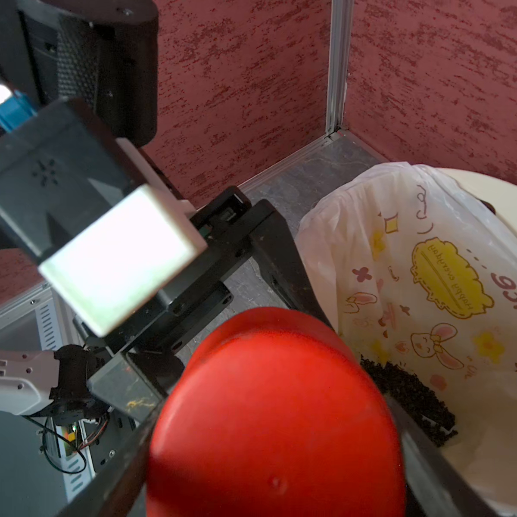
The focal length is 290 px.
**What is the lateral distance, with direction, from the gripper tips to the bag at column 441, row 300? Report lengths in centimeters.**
right: 20.7

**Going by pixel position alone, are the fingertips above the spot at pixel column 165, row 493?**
yes

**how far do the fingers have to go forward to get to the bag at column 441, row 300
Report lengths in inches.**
9.2

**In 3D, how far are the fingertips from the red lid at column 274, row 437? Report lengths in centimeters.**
2.9

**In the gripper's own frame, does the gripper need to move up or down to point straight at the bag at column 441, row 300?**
down

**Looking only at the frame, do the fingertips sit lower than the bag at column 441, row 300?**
yes

